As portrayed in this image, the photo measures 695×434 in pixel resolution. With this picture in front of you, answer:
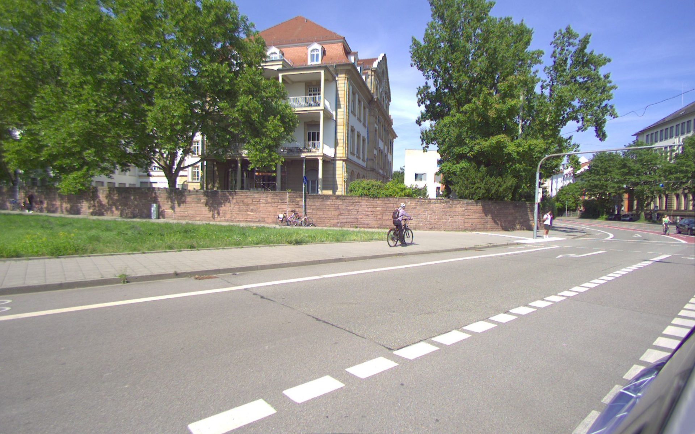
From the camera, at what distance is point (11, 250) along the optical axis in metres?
8.60

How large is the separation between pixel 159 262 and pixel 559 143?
28.6 metres

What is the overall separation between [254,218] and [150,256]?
1580cm

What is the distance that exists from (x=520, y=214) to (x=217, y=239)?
82.2ft

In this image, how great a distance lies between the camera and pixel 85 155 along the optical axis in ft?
94.2

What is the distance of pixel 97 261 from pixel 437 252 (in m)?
10.9

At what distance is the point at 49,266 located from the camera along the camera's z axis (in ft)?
26.2

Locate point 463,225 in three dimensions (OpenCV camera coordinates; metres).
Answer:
(8.95, 0.92, 26.60)

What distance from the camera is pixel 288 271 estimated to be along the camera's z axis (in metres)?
9.14

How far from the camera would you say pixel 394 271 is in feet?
30.2

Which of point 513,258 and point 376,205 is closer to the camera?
point 513,258

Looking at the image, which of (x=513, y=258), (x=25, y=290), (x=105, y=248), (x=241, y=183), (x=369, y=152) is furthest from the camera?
(x=369, y=152)

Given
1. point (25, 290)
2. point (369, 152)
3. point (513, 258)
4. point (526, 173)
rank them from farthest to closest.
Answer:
point (369, 152), point (526, 173), point (513, 258), point (25, 290)

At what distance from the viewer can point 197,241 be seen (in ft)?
40.9

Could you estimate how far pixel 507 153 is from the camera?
27.2 metres

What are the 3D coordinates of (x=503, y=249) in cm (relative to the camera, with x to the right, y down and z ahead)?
(710, 155, 1590)

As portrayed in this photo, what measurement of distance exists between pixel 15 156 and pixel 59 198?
5519 millimetres

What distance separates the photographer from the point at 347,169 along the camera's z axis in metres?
37.5

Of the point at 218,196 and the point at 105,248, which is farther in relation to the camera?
the point at 218,196

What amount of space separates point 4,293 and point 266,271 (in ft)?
15.8

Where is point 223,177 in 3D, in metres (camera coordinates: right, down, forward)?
(-13.46, -3.86, 40.64)

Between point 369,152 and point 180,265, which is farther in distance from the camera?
point 369,152

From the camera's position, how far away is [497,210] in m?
28.0
